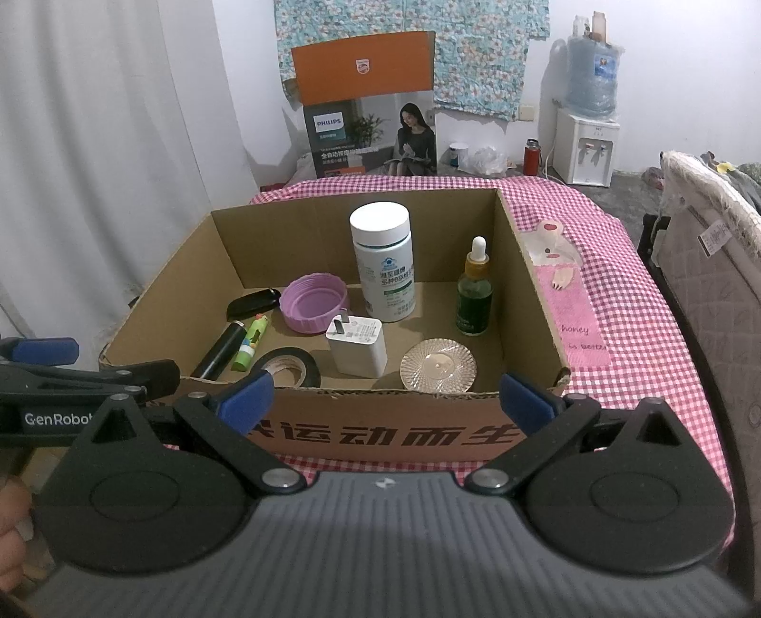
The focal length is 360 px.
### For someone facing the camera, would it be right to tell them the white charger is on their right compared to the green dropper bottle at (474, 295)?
yes

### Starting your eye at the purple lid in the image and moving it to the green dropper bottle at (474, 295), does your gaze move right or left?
right

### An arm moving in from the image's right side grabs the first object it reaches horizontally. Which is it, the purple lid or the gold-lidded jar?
the gold-lidded jar

